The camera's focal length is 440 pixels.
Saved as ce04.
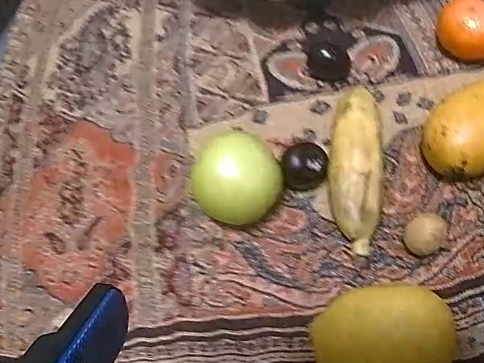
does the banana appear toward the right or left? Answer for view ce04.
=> right
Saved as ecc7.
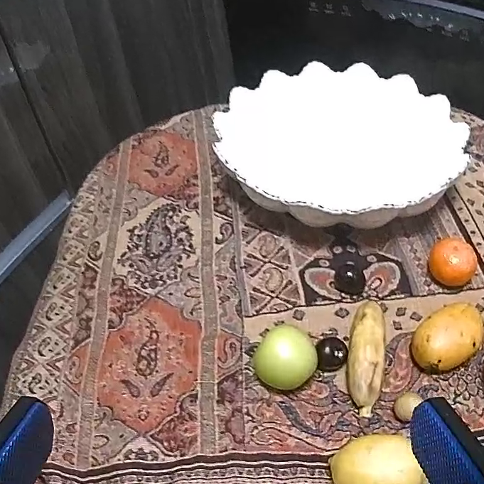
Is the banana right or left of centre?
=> right
